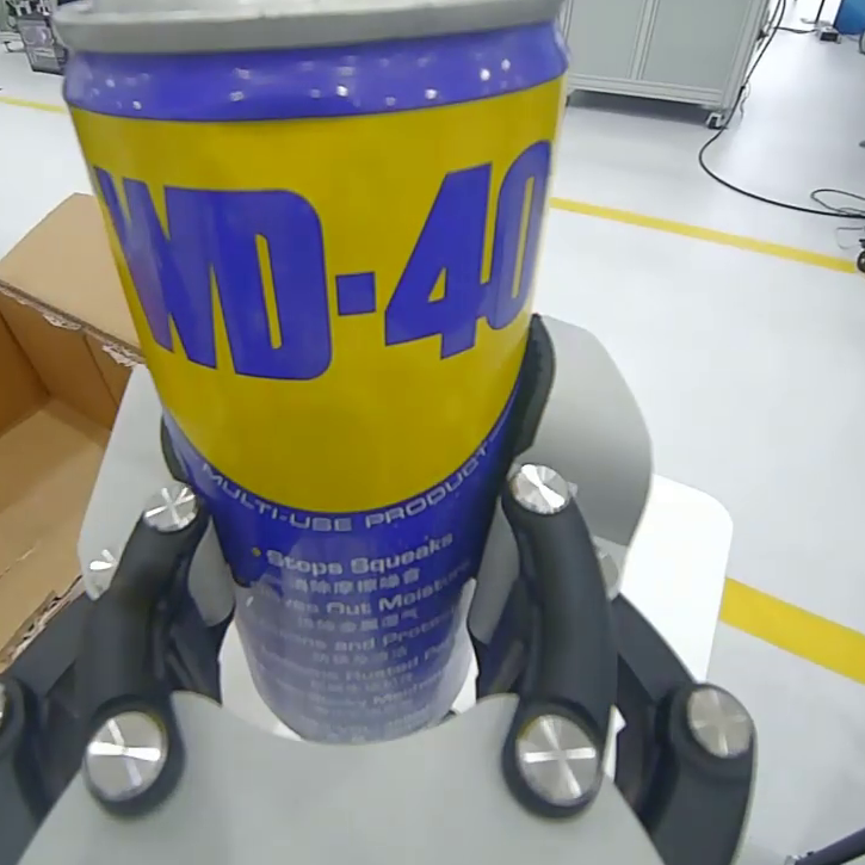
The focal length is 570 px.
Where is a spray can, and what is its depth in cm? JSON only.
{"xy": [315, 74], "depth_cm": 5.3}
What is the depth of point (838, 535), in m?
1.09
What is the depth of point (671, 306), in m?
1.70
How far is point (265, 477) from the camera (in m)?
0.08
